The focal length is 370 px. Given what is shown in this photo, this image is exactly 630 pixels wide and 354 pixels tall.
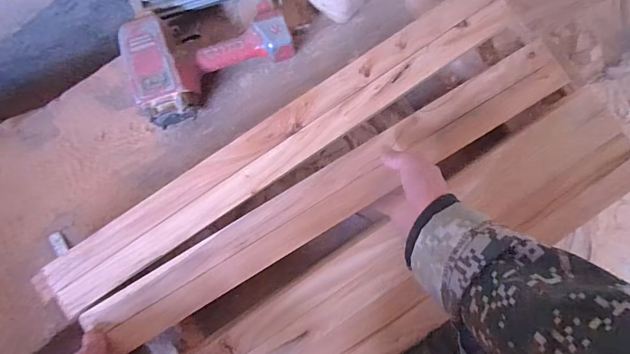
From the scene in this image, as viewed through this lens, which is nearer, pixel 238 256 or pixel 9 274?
pixel 238 256

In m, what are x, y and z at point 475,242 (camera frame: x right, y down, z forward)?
(0.146, 0.059, 0.334)

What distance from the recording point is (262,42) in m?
0.553

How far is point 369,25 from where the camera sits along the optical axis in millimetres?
626

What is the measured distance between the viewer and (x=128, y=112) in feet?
1.989

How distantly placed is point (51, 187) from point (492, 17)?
74.5cm

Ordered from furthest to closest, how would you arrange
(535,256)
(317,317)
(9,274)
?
(9,274), (317,317), (535,256)

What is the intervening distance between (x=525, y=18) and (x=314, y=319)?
4.585ft

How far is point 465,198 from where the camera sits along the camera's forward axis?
523mm

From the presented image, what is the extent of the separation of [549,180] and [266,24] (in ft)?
1.554

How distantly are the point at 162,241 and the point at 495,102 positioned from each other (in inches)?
20.21

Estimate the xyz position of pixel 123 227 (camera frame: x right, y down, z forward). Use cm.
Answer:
(-26.9, 7.1, 52.6)

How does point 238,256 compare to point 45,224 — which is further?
point 45,224

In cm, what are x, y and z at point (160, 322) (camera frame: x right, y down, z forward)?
(-21.5, 20.1, 52.2)

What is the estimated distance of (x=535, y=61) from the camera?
535 millimetres

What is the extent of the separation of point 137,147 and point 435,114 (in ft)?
1.557

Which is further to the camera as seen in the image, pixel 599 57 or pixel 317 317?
pixel 599 57

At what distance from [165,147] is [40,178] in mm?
212

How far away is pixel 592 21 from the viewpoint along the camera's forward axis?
4.278 feet

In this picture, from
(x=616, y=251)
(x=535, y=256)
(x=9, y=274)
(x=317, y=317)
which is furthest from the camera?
(x=616, y=251)

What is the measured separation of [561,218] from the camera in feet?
1.724

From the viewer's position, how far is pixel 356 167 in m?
0.529

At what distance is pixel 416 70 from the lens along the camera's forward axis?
0.531 metres
